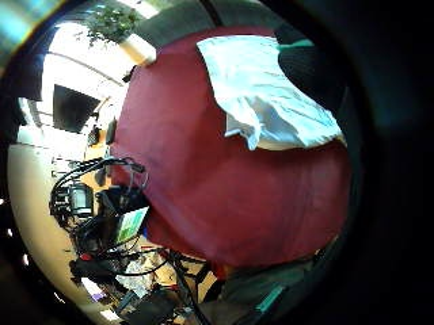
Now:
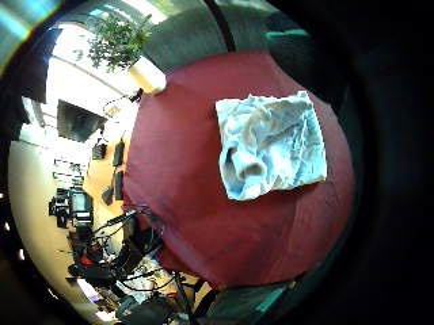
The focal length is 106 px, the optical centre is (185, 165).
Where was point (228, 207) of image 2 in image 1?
[227, 146]
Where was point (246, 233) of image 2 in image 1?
[255, 179]
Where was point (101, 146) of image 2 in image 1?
[95, 130]
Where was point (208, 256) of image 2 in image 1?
[209, 221]
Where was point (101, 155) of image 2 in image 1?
[95, 138]
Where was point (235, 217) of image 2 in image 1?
[238, 157]
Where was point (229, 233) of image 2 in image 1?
[234, 181]
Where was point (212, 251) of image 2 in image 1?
[213, 212]
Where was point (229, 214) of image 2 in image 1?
[230, 154]
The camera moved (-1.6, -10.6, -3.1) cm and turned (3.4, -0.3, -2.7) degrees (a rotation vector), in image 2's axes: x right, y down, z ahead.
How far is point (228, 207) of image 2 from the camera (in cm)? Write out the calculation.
Match in image 1: (227, 146)
Lens distortion: too large to triangulate
Depth ≈ 19.9 cm
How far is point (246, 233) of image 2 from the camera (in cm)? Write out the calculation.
Match in image 1: (255, 179)
Lens distortion: too large to triangulate
Depth ≈ 17.4 cm
